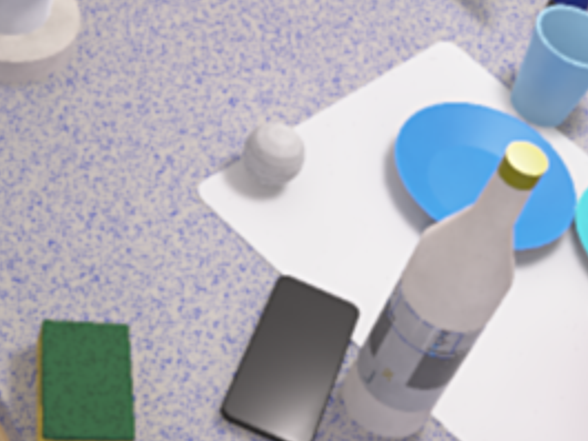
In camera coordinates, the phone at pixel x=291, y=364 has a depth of 113.7 centimetres.
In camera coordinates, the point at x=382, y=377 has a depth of 107.9 centimetres.
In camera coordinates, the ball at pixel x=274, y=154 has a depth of 122.7 centimetres.
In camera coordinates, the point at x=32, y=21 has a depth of 125.2 centimetres.
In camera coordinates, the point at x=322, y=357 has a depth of 115.0 centimetres.
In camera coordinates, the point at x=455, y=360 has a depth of 105.2 centimetres.
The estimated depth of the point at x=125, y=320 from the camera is 113.3 centimetres.
